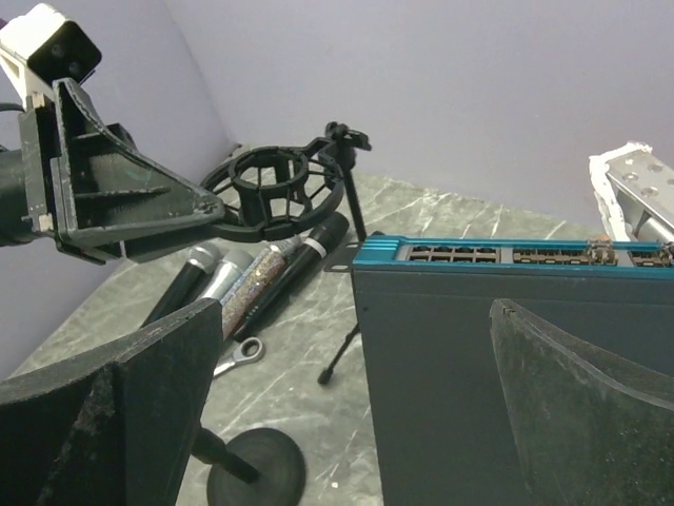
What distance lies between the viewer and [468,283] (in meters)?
0.272

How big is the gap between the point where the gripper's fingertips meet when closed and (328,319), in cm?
48.0

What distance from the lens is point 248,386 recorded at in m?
0.592

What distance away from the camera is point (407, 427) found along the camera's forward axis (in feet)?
1.125

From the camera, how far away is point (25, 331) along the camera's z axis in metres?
0.742

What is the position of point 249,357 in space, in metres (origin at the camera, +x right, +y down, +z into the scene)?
(-0.114, 0.137, 0.609)

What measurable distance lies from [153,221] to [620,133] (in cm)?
50.3

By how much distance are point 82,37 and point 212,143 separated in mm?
637

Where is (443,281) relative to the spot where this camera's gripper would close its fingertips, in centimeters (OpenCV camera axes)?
(6.0, 0.0, 12.7)

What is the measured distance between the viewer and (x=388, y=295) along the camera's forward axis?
29.3 centimetres

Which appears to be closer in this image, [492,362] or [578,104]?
[492,362]

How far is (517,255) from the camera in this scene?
27.8cm

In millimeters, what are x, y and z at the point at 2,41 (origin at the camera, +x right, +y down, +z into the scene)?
(-205, -130, 294)

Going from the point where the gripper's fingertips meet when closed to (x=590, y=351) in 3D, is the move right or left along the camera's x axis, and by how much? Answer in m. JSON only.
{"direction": "right", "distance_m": 0.049}

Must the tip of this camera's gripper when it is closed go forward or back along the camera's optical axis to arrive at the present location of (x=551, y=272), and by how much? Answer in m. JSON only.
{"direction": "forward", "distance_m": 0.105}

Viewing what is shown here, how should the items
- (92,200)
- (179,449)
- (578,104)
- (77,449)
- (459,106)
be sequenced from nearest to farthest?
(77,449) < (179,449) < (92,200) < (578,104) < (459,106)

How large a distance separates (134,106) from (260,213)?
61.7 centimetres

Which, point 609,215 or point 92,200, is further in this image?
point 609,215

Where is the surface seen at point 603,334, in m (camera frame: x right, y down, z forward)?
(0.159, 0.049, 0.259)

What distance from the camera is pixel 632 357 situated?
260 mm

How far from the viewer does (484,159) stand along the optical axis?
0.639 m

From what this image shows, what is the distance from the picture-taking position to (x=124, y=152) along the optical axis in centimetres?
27.7

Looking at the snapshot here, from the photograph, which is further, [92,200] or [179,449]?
[92,200]

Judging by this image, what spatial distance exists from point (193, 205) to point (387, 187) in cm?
51.9

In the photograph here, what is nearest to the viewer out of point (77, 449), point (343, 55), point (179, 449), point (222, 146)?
point (77, 449)

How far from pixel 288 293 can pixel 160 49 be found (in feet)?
1.585

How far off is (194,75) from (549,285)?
0.797 metres
